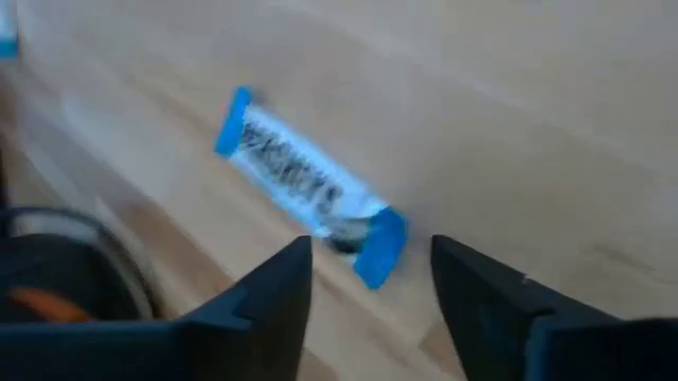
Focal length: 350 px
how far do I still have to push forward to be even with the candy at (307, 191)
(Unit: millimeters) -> 29 millimeters.
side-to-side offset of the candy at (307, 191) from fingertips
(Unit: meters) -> Left by 0.025 meters.
